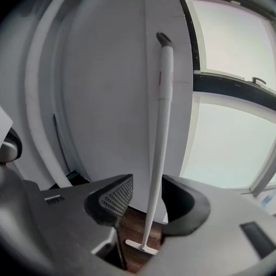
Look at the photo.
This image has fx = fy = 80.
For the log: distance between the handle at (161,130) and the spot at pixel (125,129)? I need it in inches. 5.7 in
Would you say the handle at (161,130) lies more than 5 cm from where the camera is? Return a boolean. true
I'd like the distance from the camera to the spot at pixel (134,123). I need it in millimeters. 211 mm
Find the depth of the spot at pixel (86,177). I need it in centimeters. 72.8 cm
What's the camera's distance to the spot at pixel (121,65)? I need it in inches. 6.5 in
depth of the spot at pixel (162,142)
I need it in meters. 0.111 m
